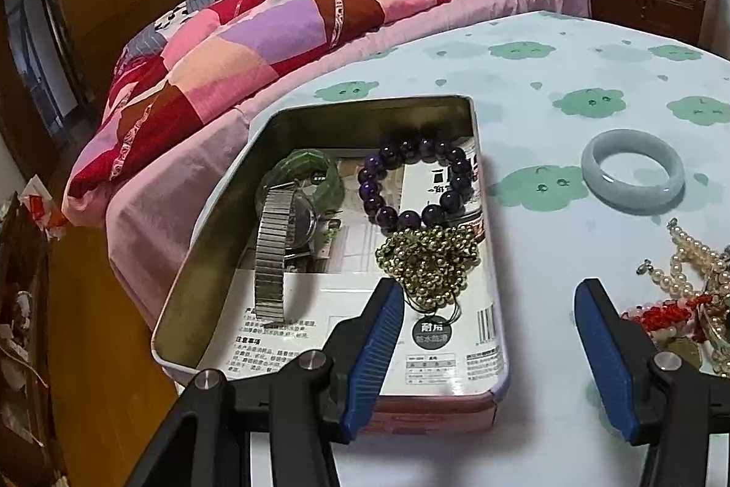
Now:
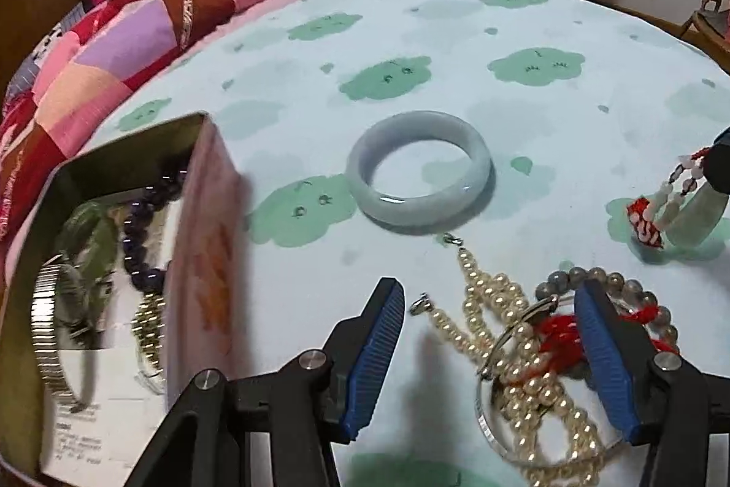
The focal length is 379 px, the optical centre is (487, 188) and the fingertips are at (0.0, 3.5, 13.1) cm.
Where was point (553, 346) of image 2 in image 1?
out of view
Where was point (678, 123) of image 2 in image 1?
out of view
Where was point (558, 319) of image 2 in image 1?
out of view
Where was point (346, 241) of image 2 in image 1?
[585, 213]
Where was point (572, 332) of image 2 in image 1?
out of view
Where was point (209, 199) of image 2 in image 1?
[480, 166]
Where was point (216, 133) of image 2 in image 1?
[475, 117]
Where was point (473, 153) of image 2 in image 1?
[673, 166]
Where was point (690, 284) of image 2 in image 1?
out of view
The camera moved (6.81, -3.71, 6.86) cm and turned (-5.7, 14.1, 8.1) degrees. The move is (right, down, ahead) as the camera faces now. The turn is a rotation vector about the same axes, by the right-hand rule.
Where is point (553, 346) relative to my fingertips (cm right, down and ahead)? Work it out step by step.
In image 1: out of view, so can't triangulate
Estimated depth ≈ 12.2 cm
Right of the camera ≈ 2.3 cm
Down from the camera ≈ 5.5 cm
Offset = (right, down, depth) - fingertips = (2.3, 5.5, 12.2) - (0.0, 3.5, 13.1) = (2.3, 2.0, -0.9) cm
Is that point where the fingertips would close? maybe
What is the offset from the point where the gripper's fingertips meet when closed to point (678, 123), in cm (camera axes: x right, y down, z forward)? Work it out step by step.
In image 1: out of view, so can't triangulate
Estimated depth ≈ 22.0 cm
Right of the camera ≈ 12.4 cm
Down from the camera ≈ -4.2 cm
Offset = (right, down, depth) - fingertips = (12.4, -4.2, 22.0) - (0.0, 3.5, 13.1) = (12.4, -7.7, 8.9) cm
Is that point where the fingertips would close? no
